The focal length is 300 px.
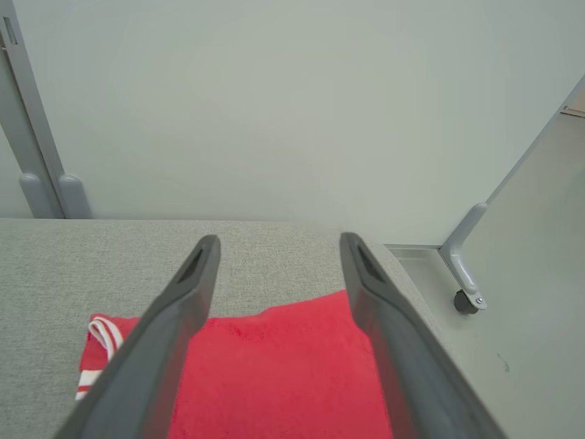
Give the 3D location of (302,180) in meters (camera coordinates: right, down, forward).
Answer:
(0.022, -0.083, 0.655)

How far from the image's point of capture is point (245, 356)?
243mm

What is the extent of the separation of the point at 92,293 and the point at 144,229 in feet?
0.331

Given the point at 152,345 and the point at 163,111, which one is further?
the point at 163,111

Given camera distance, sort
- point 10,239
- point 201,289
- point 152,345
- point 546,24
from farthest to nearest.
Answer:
1. point 546,24
2. point 10,239
3. point 201,289
4. point 152,345

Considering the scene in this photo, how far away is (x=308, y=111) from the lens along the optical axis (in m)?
0.550

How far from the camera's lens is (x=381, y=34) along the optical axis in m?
0.487

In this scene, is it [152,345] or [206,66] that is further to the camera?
[206,66]

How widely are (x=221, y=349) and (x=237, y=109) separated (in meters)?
0.410

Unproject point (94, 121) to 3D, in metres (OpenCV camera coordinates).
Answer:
(-0.338, -0.169, 0.484)

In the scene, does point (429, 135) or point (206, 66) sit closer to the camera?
point (206, 66)

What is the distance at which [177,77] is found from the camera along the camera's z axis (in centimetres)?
46.6

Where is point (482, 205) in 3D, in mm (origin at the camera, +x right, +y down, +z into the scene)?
(486, -35, 804)

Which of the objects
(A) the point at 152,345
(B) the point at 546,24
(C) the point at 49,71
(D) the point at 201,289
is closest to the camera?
(A) the point at 152,345

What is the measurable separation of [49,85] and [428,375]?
1.976ft

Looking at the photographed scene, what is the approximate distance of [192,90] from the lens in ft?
1.588

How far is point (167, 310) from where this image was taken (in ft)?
0.249

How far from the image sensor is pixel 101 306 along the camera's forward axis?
0.248 metres

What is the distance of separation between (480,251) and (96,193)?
1.055 m

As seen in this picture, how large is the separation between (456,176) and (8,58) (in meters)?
0.891

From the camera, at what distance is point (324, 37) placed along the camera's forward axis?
1.550 feet

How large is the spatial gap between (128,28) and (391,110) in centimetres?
46.1

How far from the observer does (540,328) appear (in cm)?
80.3
